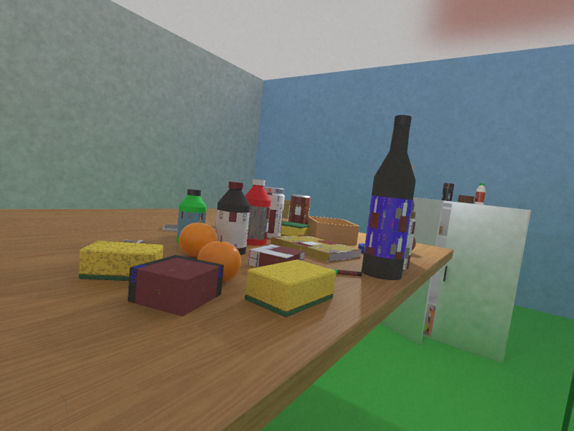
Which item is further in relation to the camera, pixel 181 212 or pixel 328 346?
pixel 181 212

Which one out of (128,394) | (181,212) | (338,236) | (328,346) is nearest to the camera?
(128,394)

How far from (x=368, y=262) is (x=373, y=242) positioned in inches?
1.58

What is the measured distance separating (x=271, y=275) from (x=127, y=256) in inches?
7.89

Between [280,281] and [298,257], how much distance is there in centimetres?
21.7

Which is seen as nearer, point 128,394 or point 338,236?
point 128,394

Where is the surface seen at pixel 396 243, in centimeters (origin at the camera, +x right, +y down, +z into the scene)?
(19.9, 5.0, 58.5)

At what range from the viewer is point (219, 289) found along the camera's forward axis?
418 mm

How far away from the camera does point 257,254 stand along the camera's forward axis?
57.5 centimetres

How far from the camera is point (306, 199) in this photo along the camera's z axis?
103.9 centimetres

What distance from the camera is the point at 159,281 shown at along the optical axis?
355 mm

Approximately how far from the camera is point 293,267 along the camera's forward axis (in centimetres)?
44.8

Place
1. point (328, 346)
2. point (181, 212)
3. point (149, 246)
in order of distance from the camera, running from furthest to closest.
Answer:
point (181, 212) > point (149, 246) > point (328, 346)

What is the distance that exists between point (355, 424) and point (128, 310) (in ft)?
4.337

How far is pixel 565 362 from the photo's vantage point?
209.6 centimetres

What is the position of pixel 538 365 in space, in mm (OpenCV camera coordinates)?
(1569, 938, 2008)

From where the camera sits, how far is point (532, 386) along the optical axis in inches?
69.71

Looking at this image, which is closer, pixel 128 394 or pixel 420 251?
pixel 128 394

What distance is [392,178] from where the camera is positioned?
1.890 feet

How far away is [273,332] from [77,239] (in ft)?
1.676

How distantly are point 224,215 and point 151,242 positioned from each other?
18.0 centimetres

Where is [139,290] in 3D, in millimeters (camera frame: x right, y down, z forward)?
(-167, 85, 365)

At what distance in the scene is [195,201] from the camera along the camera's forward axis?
70.3 cm
